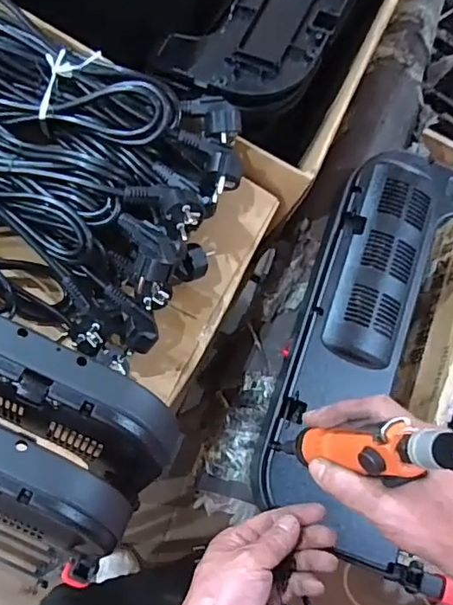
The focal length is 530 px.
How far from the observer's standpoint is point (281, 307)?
663 millimetres

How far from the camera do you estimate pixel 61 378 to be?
381 millimetres

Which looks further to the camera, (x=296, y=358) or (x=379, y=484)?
(x=296, y=358)

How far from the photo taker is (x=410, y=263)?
2.183 feet

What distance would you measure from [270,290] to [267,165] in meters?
0.154

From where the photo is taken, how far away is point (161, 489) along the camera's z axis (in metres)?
1.298

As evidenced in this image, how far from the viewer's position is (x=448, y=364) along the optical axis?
71.5cm

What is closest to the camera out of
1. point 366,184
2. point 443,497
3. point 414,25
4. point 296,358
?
point 443,497

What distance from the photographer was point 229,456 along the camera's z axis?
58.5cm

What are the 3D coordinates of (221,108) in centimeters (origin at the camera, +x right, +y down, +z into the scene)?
(-1.0, -18.1, 55.3)

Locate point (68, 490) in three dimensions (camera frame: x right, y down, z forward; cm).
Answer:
(-11.9, 14.3, 36.6)

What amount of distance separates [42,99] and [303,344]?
1.201ft

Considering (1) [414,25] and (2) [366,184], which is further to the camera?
(1) [414,25]

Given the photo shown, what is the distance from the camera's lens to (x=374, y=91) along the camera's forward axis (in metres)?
0.823

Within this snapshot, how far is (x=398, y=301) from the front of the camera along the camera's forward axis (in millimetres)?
647

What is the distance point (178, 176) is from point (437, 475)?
344 millimetres

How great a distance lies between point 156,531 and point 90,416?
1028 millimetres

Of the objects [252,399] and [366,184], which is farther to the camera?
[366,184]

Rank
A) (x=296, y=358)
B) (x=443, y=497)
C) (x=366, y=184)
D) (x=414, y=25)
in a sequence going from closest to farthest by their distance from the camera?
1. (x=443, y=497)
2. (x=296, y=358)
3. (x=366, y=184)
4. (x=414, y=25)

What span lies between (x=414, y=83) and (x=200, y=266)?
0.481 meters

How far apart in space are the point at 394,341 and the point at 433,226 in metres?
0.151

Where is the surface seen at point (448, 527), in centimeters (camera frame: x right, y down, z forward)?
(15.4, 16.3, 38.1)

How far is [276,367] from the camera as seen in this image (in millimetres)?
632
